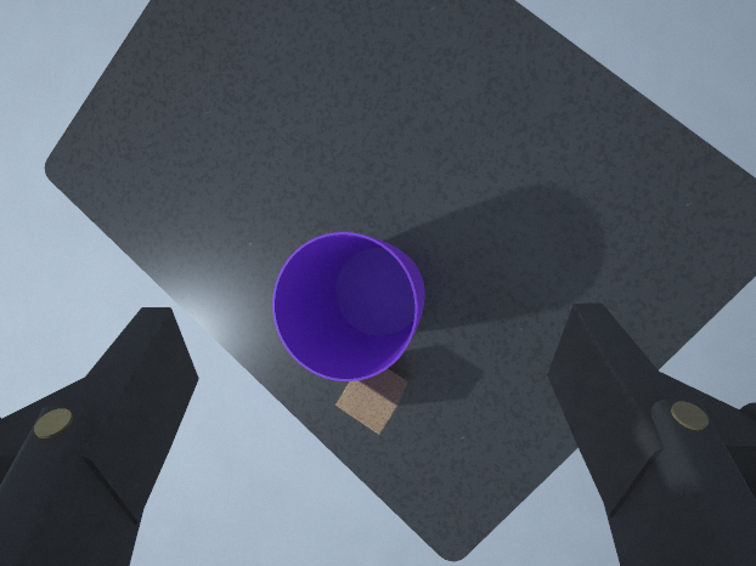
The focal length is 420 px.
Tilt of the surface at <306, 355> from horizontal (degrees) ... 89 degrees
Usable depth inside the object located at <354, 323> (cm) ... 11 cm
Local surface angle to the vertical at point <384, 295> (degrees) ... 90 degrees
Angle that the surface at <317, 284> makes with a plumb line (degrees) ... 3 degrees
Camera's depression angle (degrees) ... 78 degrees
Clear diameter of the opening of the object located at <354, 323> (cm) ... 9 cm
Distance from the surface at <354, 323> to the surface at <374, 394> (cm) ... 8 cm
